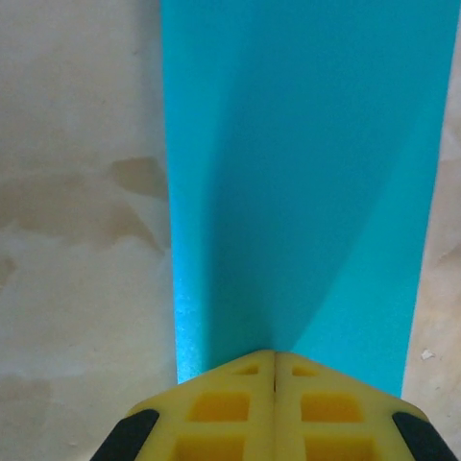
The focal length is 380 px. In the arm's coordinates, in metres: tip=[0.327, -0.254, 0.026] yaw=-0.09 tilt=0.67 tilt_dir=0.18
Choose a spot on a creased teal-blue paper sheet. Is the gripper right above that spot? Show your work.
Creased teal-blue paper sheet: at (304, 106)
Going straight down, the gripper lands at: (249, 349)
Gap right in the picture ≈ 0.013 m
Gap up in the picture ≈ 0.062 m
Picture right, in the arm's axes = (cos(yaw), sin(yaw)) = (cos(-0.09), sin(-0.09)) = (0.996, -0.090)
Picture up, in the arm's axes = (-sin(yaw), cos(yaw)) = (0.090, 0.996)
Move = gap right × picture right + gap up × picture up = 0.013 × (0.996, -0.090) + 0.062 × (0.090, 0.996) = (0.019, 0.061) m
Target = tip + move = (0.327, -0.254) + (0.019, 0.061) = (0.346, -0.193) m
Distance to move = √(0.019² + 0.061²) = 0.064 m
Lined up (within 0.02 m)? 0.064 ≥ 0.02, so no
